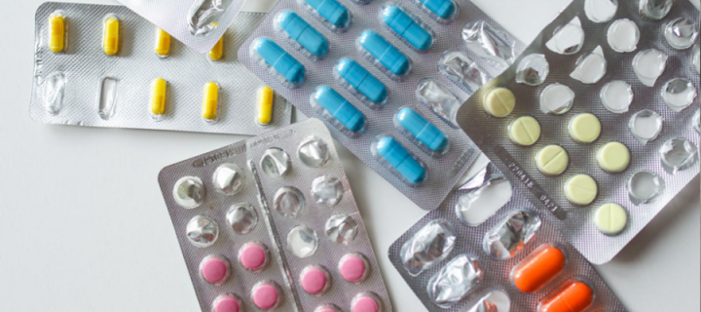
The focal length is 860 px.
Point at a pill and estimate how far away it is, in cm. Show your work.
Pixel: (538, 268)
Endpoints: (514, 285), (562, 252)
Apparent size = √((562 − 514)² + (285 − 252)²) = 58 px
Physical size ≈ 1.8 cm
Distance from the camera = focal length × physical size ÷ apparent size = 860 × 1.8 ÷ 58 = 26.7 cm
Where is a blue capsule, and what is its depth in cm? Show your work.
Pixel: (361, 80)
Endpoints: (339, 61), (386, 98)
Apparent size = √((386 − 339)² + (98 − 61)²) = 60 px
Physical size ≈ 1.9 cm
Distance from the camera = focal length × physical size ÷ apparent size = 860 × 1.9 ÷ 60 = 27.2 cm
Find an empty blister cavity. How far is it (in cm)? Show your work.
Pixel: (511, 235)
Endpoints: (487, 253), (537, 216)
Apparent size = √((537 − 487)² + (253 − 216)²) = 62 px
Physical size ≈ 2.0 cm
Distance from the camera = focal length × physical size ÷ apparent size = 860 × 2.0 ÷ 62 = 27.7 cm
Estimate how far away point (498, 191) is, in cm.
27.6
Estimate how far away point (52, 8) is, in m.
0.290
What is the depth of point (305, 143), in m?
0.277
